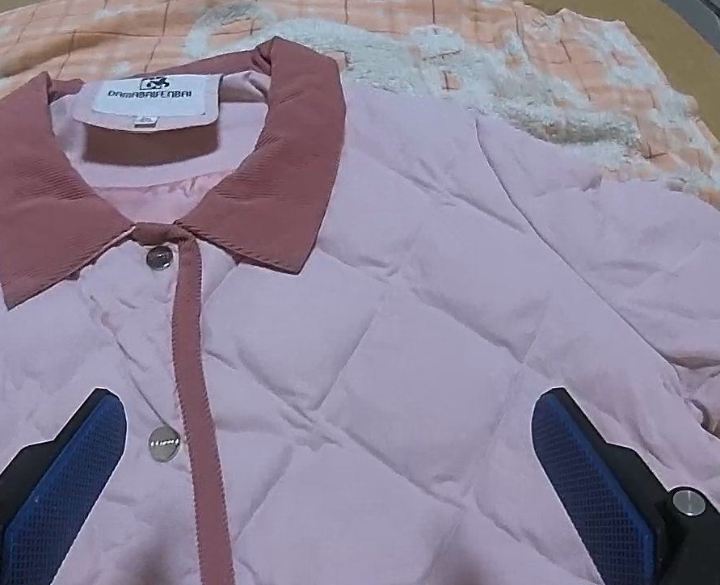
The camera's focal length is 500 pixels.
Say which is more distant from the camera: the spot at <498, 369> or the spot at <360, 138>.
the spot at <360, 138>

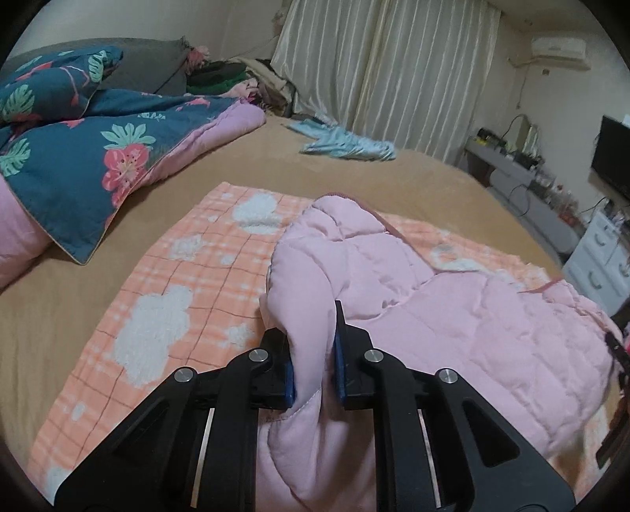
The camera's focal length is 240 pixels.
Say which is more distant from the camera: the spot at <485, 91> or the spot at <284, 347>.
the spot at <485, 91>

